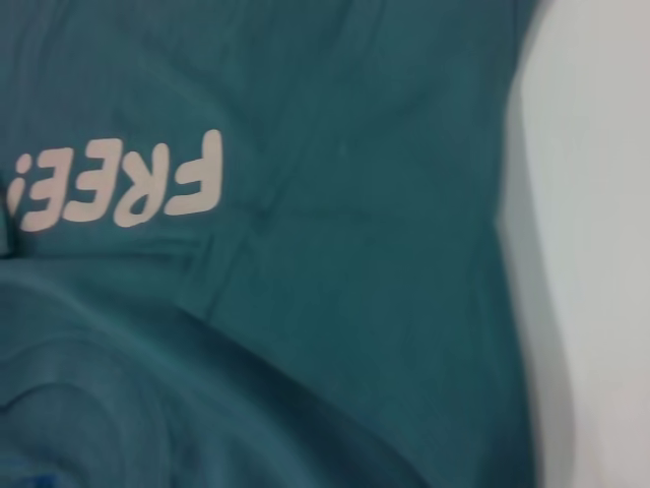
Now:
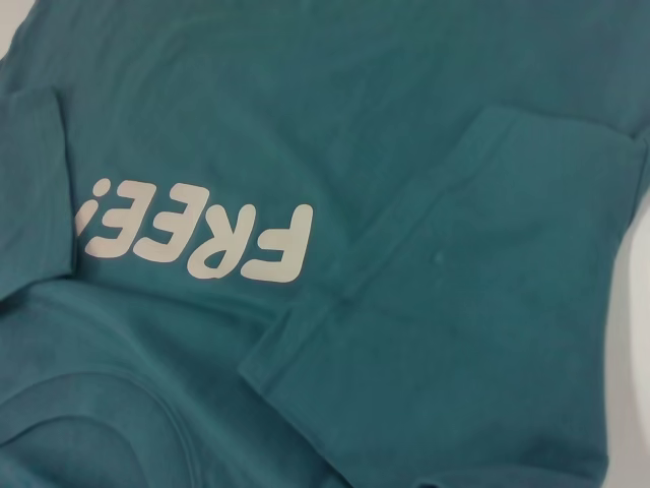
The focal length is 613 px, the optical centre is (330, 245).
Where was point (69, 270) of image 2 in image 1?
[7, 250]
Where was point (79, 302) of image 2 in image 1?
[24, 278]
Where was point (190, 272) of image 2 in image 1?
[118, 224]
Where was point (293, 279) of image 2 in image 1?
[214, 205]
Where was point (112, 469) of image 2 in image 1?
[84, 423]
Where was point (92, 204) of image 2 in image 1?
[19, 182]
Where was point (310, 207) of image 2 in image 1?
[217, 132]
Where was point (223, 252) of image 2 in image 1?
[146, 196]
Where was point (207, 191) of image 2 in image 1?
[120, 141]
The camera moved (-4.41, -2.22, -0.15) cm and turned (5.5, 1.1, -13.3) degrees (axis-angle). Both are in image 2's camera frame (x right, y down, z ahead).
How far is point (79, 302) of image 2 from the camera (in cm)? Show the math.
In image 1: (24, 278)
Lens distortion: small
Without the rotation = (24, 278) rotated by (-5.5, -1.1, 13.3) degrees = (2, 264)
Parallax in x = 2 − 79 = -77 px
Pixels from centre = 2 − 330 = -328 px
Depth = (focal length × move right − pixels from centre × move ahead) ÷ parallax = (613 × (-4.41) − (-328) × (-0.15)) ÷ (-77) = (-2703.33 − 49.2) ÷ (-77) = -2752.53 ÷ (-77) = 35.7 cm
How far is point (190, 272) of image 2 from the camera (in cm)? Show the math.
In image 1: (118, 224)
Lens distortion: small
Without the rotation = (118, 224) rotated by (-5.5, -1.1, 13.3) degrees = (109, 233)
Parallax in x = 109 − 190 = -81 px
Pixels from centre = 109 − 330 = -221 px
Depth = (focal length × move right − pixels from centre × move ahead) ÷ parallax = (613 × (-4.41) − (-221) × (-0.15)) ÷ (-81) = (-2703.33 − 33.15) ÷ (-81) = -2736.48 ÷ (-81) = 33.8 cm
